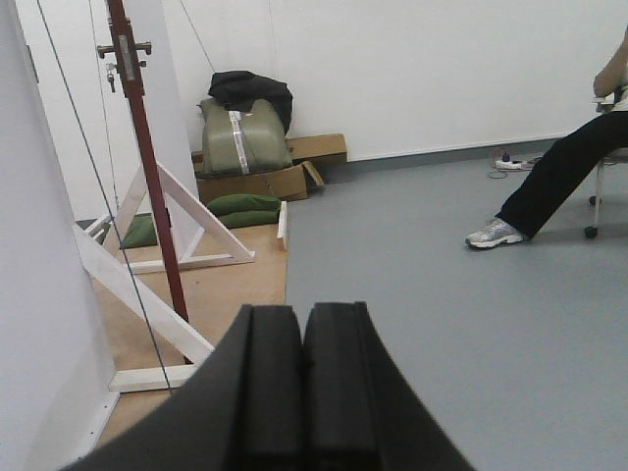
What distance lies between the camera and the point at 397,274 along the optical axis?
2.176 metres

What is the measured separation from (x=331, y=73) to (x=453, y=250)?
72.60 inches

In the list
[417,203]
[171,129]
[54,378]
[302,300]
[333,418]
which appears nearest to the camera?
[333,418]

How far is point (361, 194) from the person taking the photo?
3.340 metres

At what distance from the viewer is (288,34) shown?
352.0 cm

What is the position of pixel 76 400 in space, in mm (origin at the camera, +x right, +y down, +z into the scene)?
(-628, 515, 1355)

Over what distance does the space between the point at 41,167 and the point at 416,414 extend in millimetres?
1430

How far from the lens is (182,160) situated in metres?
2.724

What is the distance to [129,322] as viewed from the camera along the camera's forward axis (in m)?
1.996

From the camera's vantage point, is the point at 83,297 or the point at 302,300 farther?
the point at 302,300

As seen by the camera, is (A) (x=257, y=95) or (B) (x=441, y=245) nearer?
(B) (x=441, y=245)

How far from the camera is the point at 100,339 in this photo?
1.539 metres

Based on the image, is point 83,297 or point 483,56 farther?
point 483,56

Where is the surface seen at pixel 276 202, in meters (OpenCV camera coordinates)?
(-0.165, -0.069, 2.917)

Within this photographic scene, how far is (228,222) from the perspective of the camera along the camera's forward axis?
292.4 cm

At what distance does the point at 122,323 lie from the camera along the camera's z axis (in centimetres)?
200.1

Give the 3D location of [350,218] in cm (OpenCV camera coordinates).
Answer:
(28.4, 2.5, 293.0)

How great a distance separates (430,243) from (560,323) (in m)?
0.826

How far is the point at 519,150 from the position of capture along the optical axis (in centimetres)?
384.8

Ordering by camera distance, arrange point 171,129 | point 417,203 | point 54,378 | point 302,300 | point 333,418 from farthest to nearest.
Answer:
point 417,203, point 171,129, point 302,300, point 54,378, point 333,418

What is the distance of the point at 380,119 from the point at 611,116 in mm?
1773

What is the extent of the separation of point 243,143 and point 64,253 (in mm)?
1999

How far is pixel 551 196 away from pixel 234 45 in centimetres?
238.4
